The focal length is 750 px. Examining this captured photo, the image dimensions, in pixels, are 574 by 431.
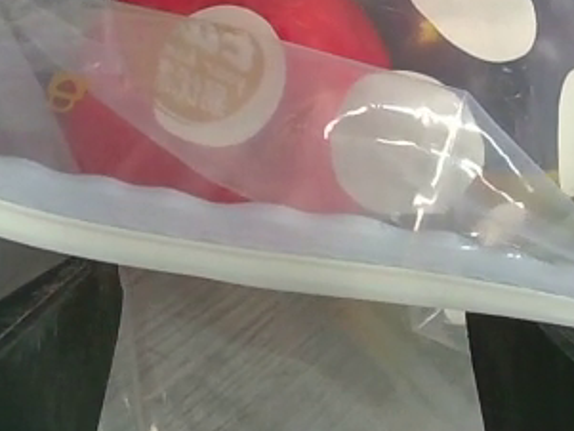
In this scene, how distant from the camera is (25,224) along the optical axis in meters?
0.110

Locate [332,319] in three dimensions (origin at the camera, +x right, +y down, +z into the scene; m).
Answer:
(0.016, 0.036, 0.266)

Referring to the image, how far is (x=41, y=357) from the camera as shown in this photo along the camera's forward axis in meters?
0.106

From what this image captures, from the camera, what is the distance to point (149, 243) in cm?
10.8

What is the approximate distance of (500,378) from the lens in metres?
0.124

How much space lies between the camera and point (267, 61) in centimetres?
14.1

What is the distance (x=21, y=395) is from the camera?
100 mm

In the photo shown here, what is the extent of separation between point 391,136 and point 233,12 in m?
0.043

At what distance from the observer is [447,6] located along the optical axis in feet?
0.512

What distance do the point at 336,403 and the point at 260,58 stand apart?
6.24 inches

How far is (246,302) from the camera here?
240mm

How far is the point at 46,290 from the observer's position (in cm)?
11.9

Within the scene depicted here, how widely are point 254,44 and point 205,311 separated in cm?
10.8

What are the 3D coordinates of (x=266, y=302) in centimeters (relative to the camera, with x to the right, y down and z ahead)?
(-0.7, 2.8, 24.5)

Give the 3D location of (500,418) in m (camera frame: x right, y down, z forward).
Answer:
(0.035, 0.034, 0.125)
